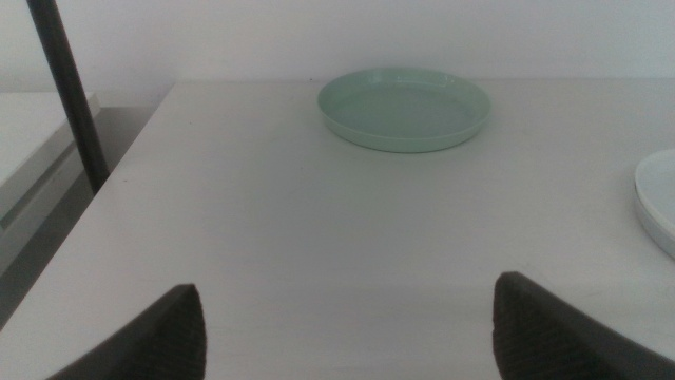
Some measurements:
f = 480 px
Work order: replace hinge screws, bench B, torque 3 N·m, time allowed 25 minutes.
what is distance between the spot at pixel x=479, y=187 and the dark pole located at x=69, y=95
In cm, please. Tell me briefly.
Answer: Roughly 35.2cm in a straight line.
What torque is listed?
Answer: 3 N·m
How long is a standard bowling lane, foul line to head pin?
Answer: 60 feet, about 18.3 m
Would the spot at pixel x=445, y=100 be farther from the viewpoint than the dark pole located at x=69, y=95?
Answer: yes
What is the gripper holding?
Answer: Nothing, it's empty.
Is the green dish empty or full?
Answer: The green dish is empty.
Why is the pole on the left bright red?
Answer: It isn't red; it's dark, nearly black.
